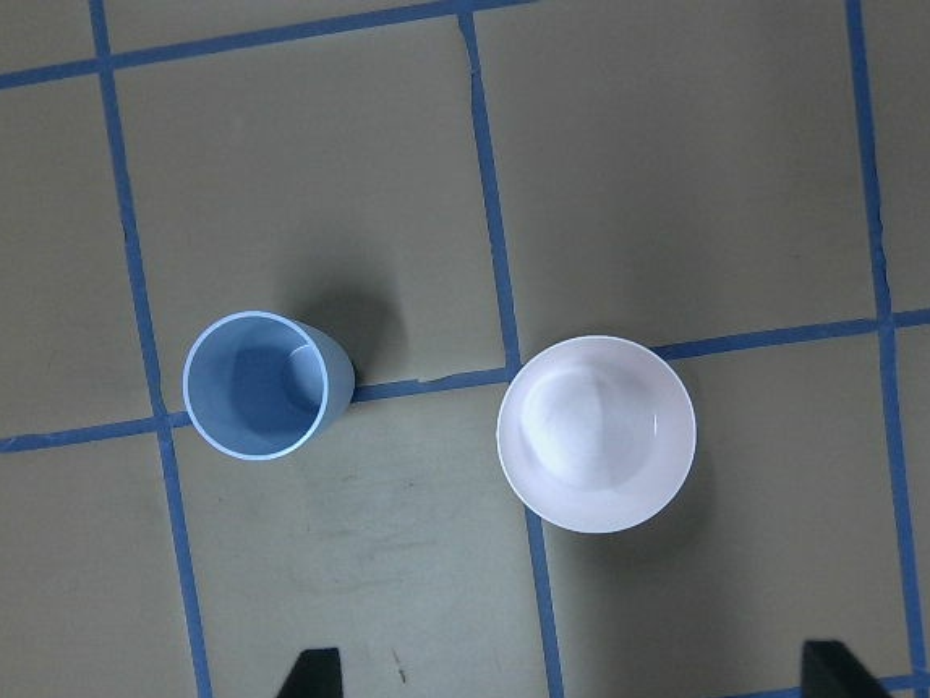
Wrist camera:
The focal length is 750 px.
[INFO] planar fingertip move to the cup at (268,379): 171 mm left / 28 mm up.
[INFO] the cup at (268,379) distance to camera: 489 mm.
